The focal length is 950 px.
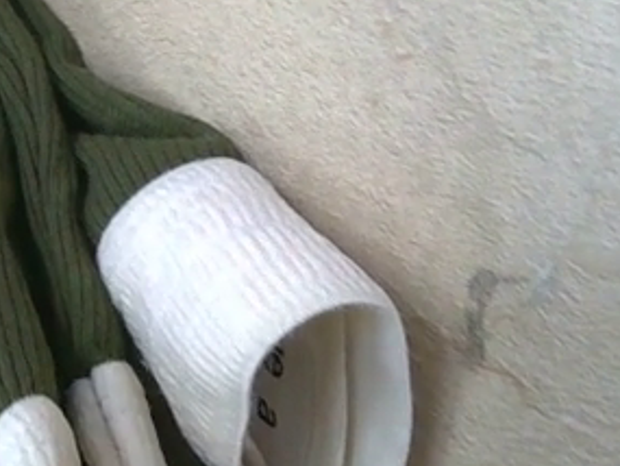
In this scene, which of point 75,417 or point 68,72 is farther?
point 68,72

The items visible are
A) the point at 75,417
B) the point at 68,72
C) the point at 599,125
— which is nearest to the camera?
the point at 599,125

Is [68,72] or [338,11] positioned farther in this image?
[68,72]

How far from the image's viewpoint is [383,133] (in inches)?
4.74

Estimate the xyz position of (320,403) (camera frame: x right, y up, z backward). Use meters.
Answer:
(0.001, -0.022, -0.120)

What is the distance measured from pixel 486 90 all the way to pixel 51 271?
0.064 m

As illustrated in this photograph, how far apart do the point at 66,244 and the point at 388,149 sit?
4.7cm

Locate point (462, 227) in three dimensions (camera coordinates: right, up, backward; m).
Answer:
(0.017, 0.000, -0.116)

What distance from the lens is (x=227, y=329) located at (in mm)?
109

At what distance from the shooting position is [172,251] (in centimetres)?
11.8

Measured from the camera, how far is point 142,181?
13.2 cm

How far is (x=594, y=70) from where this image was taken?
0.102 metres

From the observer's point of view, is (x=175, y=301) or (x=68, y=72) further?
(x=68, y=72)

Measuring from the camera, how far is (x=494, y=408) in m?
0.118

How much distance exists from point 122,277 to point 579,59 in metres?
0.060

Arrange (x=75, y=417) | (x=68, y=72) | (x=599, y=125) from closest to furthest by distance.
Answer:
(x=599, y=125) < (x=75, y=417) < (x=68, y=72)

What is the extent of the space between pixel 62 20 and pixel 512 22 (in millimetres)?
83

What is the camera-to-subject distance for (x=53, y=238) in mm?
133

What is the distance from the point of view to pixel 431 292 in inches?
4.76

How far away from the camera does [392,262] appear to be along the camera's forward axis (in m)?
0.124

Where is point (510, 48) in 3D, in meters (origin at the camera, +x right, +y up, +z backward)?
(0.021, 0.019, -0.107)

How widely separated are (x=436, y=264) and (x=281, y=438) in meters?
0.030
